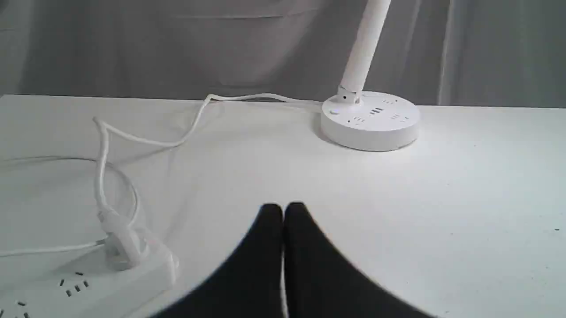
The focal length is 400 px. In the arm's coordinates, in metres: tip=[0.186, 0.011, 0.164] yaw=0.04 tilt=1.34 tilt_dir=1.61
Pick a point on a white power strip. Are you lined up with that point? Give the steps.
White power strip: at (88, 282)
Spot straight below the gripper: below the picture
Error right in the picture ≈ -0.149 m
Error up in the picture ≈ 0.114 m
Picture right, in the arm's axes = (cos(yaw), sin(yaw)) = (cos(0.04), sin(0.04)) = (0.999, 0.040)
Picture up, in the arm's axes = (-sin(yaw), cos(yaw)) = (-0.040, 0.999)
Move = error right × picture right + error up × picture up = -0.149 × (0.999, 0.040) + 0.114 × (-0.040, 0.999) = (-0.153, 0.108) m
New position = tip + move = (0.186, 0.011) + (-0.153, 0.108) = (0.033, 0.119) m
Distance to move = √((-0.153)² + 0.108²) = 0.187 m
Lined up (within 0.02 m)? 0.187 ≥ 0.02, so no
